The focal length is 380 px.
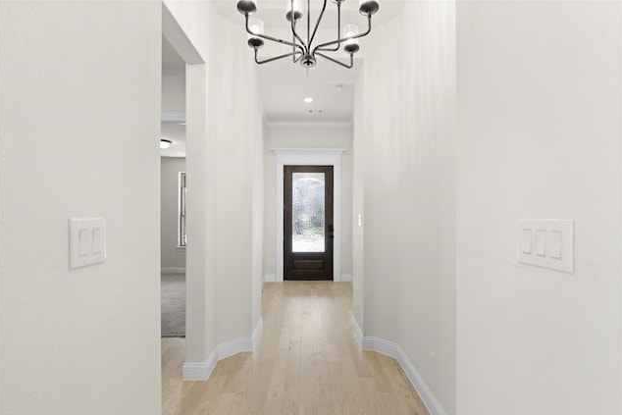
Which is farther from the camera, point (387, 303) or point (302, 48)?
point (387, 303)

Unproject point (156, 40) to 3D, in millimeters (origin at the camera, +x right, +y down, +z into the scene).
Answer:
(-613, -661, 1509)

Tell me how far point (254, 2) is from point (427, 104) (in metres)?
1.18

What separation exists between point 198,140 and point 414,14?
176 cm

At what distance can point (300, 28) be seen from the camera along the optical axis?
3289 mm

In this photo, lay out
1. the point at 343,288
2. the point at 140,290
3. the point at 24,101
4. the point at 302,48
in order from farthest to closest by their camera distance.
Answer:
the point at 343,288 > the point at 302,48 > the point at 140,290 > the point at 24,101

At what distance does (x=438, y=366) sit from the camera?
7.05 feet

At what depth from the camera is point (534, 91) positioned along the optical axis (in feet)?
3.14

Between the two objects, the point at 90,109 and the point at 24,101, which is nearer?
the point at 24,101

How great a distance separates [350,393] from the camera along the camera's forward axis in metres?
2.46

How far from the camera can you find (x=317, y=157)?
6.55 meters

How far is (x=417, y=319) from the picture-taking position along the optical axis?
8.32ft

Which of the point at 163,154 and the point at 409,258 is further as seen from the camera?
the point at 163,154

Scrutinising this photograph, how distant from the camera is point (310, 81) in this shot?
432 cm

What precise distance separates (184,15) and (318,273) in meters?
4.95

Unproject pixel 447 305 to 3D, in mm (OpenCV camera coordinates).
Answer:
(724, 519, 2012)

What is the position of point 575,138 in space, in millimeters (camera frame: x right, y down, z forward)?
(572, -149, 824)

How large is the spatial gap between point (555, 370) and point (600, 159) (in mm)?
490

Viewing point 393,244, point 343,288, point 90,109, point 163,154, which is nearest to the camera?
point 90,109

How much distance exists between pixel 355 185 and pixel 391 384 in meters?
1.79

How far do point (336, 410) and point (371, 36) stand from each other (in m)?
2.86

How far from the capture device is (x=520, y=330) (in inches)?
39.6

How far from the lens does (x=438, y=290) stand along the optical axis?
2.19 m
